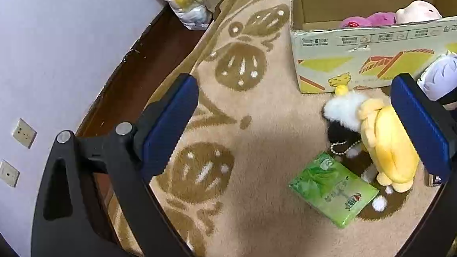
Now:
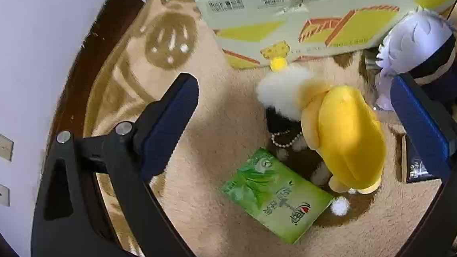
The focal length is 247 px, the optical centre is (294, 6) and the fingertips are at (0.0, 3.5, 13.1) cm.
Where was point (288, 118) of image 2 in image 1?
[350, 129]
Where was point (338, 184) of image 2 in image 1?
[383, 178]
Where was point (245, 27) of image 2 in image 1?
[323, 60]
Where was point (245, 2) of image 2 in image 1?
[329, 41]
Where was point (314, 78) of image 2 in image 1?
[370, 100]
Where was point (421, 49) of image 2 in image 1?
[448, 83]
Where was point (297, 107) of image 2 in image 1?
[357, 120]
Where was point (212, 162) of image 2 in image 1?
[279, 163]
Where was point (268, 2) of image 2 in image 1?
[345, 42]
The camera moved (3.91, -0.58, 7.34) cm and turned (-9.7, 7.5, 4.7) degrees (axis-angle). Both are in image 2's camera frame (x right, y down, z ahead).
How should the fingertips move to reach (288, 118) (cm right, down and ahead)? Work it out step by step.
Match in image 1: (350, 129)
Lens distortion: too large to triangulate
Estimated depth ≈ 18.1 cm
Right of the camera ≈ -0.5 cm
Down from the camera ≈ 8.8 cm
From the fingertips = (right, down, depth) - fingertips = (-0.5, 8.8, 18.1) - (0.0, 3.5, 13.1) = (-0.5, 5.3, 5.0) cm
Is that point where the fingertips would close? no
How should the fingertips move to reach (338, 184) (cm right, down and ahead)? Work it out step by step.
Match in image 1: (383, 178)
Lens distortion: too large to triangulate
Estimated depth ≈ 14.0 cm
Right of the camera ≈ 3.1 cm
Down from the camera ≈ 12.6 cm
From the fingertips = (right, down, depth) - fingertips = (3.1, 12.6, 14.0) - (0.0, 3.5, 13.1) = (3.1, 9.1, 0.9) cm
Is that point where the fingertips would close? no
